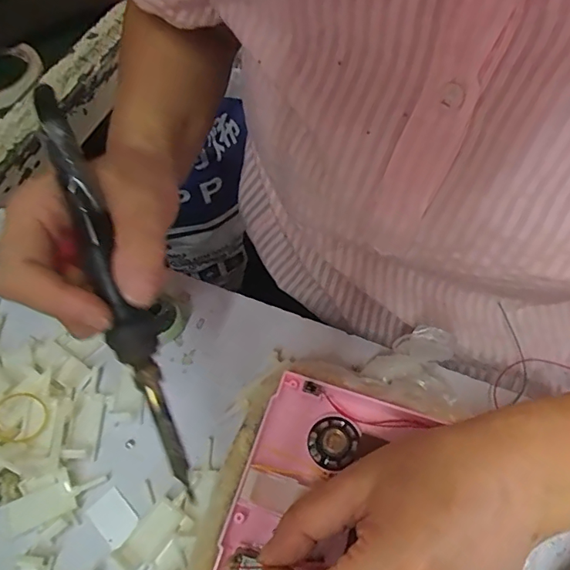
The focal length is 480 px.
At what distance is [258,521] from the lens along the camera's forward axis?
0.250 metres

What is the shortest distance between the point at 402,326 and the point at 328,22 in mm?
218

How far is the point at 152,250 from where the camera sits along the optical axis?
0.701ft

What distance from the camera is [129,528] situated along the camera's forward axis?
0.275 m

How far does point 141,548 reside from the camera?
26.8cm

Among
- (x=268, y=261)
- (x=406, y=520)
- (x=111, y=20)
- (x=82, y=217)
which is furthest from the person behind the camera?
(x=111, y=20)

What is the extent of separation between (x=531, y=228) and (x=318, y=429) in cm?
14.8

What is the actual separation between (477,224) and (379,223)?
0.162 ft

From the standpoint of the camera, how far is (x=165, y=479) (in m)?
0.288

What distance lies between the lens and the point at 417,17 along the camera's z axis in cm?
20.8

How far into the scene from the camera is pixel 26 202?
212 millimetres

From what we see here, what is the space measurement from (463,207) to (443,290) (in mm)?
127

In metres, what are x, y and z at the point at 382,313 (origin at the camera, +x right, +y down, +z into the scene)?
(0.074, 0.021, 0.362)

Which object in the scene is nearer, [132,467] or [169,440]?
[169,440]

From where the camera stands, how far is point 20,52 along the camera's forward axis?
501 millimetres

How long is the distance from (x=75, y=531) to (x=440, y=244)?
260mm

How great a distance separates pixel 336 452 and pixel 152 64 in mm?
283

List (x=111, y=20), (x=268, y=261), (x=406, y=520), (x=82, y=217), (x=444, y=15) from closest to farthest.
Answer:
(x=406, y=520) → (x=444, y=15) → (x=82, y=217) → (x=268, y=261) → (x=111, y=20)

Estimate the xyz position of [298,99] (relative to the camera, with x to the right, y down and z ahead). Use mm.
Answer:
(7, -93, 242)

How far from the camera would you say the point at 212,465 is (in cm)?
28.9

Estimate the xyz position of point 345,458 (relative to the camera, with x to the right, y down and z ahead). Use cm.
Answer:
(3.2, 9.3, 25.9)

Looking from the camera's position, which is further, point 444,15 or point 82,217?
point 82,217

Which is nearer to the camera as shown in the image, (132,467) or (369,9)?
(369,9)
